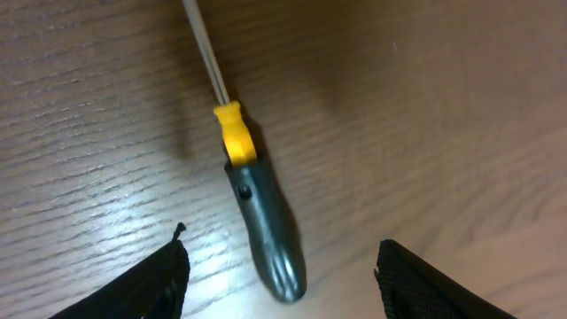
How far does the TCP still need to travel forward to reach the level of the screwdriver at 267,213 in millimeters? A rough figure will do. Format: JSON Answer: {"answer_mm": 27}
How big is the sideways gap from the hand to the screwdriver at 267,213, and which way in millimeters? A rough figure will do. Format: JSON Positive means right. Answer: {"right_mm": -6}
